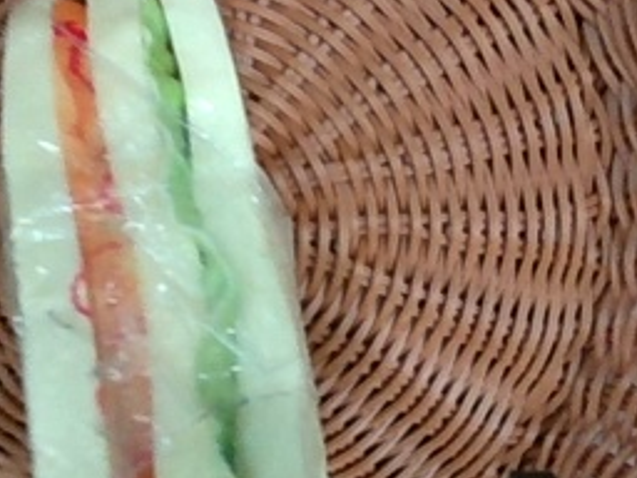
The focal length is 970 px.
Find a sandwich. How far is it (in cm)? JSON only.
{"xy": [160, 364], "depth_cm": 16.7}
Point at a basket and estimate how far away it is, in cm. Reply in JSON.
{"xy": [571, 65], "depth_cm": 24.8}
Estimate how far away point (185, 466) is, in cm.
15.7
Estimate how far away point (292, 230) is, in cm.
24.7
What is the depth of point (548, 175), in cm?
24.6
